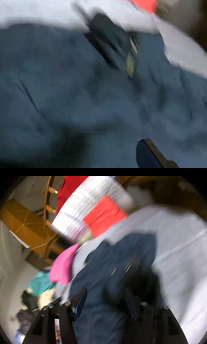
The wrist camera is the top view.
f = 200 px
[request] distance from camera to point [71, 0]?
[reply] about 18.0 inches
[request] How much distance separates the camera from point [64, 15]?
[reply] about 16.2 inches
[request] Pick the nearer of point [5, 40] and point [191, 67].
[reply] point [5, 40]
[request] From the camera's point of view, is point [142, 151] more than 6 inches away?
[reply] nope
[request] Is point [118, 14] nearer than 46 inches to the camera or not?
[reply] yep
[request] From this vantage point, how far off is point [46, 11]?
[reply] about 15.3 inches
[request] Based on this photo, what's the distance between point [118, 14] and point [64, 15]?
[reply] about 6.6 inches
